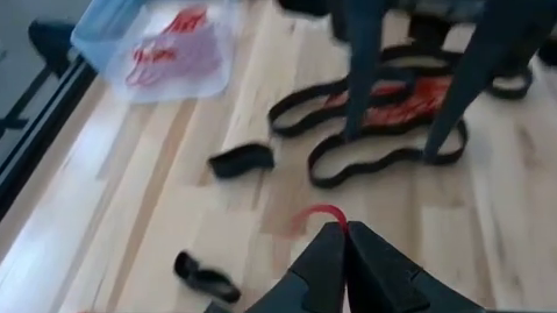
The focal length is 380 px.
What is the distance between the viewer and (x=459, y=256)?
0.839ft

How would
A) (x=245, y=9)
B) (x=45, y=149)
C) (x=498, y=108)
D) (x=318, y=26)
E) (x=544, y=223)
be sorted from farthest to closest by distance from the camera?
(x=245, y=9) > (x=318, y=26) > (x=45, y=149) > (x=498, y=108) > (x=544, y=223)

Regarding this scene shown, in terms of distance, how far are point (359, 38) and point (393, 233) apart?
6.40 inches

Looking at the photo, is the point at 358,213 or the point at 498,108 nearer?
the point at 358,213

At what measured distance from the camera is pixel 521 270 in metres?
0.242

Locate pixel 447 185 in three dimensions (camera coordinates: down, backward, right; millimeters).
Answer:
(24, -295, 137)

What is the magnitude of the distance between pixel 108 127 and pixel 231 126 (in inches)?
5.22

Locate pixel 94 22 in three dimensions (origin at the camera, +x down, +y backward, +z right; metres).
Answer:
(-0.141, -0.422, -0.193)

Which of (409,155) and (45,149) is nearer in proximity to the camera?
(409,155)

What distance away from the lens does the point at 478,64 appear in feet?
0.501

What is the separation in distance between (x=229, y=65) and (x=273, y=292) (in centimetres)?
38.4

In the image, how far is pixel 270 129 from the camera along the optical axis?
36.3 centimetres

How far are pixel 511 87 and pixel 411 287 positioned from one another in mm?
360

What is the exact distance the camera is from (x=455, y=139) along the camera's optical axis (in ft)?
1.057

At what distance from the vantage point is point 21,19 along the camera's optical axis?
2534 mm

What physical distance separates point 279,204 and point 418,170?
0.120 metres

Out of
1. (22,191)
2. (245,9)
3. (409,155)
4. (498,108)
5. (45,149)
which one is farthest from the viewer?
(245,9)

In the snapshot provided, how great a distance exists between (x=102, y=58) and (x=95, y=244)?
174 millimetres

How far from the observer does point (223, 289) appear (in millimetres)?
257

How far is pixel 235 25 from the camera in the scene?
475 mm

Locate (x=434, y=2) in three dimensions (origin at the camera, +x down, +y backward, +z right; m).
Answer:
(-0.075, -0.181, 0.076)

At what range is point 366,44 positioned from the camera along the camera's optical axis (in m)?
0.168

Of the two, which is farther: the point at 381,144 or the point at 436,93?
the point at 436,93
